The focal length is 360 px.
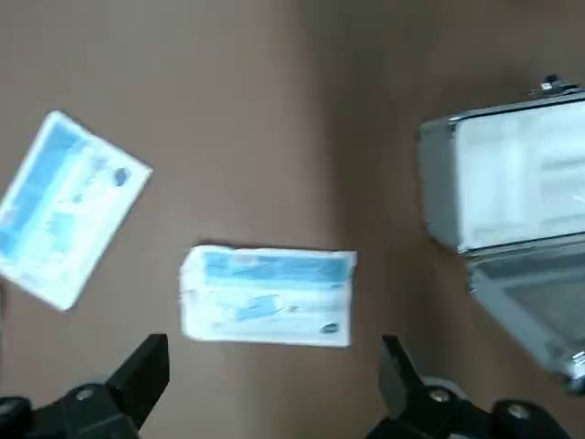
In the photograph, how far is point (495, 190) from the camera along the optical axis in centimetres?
39.9

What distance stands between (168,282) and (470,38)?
53.4 cm

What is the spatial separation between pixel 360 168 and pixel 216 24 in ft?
0.88

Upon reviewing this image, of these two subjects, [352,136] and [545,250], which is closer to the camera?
[545,250]

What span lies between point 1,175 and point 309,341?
0.49 metres

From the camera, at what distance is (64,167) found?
1.602 feet

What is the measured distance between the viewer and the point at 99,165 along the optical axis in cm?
48.9

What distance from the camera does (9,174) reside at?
494 millimetres

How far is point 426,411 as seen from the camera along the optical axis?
8.8 centimetres

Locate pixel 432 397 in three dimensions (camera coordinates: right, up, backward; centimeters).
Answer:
(3.7, -4.7, -9.3)

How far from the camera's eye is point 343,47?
470 millimetres

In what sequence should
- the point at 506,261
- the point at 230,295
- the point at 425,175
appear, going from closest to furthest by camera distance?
the point at 506,261 < the point at 425,175 < the point at 230,295

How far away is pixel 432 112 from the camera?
19.07 inches

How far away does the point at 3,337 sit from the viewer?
533 mm

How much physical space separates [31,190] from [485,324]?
68.5 cm

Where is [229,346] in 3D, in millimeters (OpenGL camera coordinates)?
(-95, -192, -537)

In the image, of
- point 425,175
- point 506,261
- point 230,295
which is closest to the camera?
point 506,261

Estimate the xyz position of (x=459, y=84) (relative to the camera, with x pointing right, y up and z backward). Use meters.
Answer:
(0.224, 0.182, -0.479)

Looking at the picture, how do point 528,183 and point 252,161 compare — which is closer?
point 528,183

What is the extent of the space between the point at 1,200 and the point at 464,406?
612mm

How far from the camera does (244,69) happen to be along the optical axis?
47.4 centimetres

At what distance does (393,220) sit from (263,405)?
34.9 cm

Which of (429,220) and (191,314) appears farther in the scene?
(191,314)
